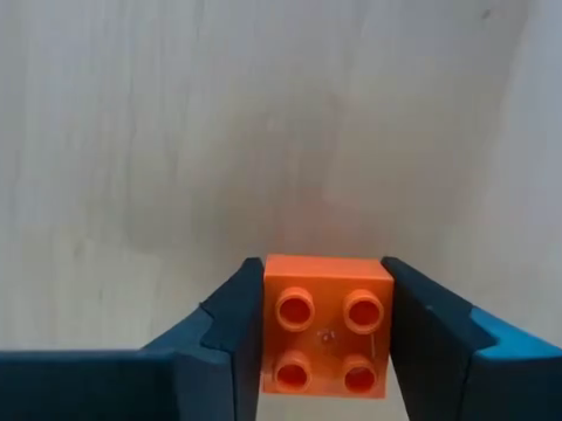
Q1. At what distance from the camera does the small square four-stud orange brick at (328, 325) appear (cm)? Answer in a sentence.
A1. The camera depth at the small square four-stud orange brick at (328, 325) is 8.8 centimeters.

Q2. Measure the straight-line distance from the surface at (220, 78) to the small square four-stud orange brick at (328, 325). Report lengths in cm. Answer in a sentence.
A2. Taking depth into account, the surface at (220, 78) and the small square four-stud orange brick at (328, 325) are 7.7 centimeters apart.

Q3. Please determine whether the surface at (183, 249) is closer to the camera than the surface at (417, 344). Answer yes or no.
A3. No.

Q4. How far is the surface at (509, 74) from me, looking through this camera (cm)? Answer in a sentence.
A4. The camera is separated from the surface at (509, 74) by 11.8 centimeters.

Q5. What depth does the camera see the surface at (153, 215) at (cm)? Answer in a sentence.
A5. The camera sees the surface at (153, 215) at a depth of 12.0 centimeters.

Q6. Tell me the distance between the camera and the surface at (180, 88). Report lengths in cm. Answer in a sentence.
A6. The distance from the camera to the surface at (180, 88) is 11.4 centimeters.

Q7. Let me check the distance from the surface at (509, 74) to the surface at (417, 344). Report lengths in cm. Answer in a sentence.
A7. Going straight from the surface at (509, 74) to the surface at (417, 344) covers 9.3 centimeters.

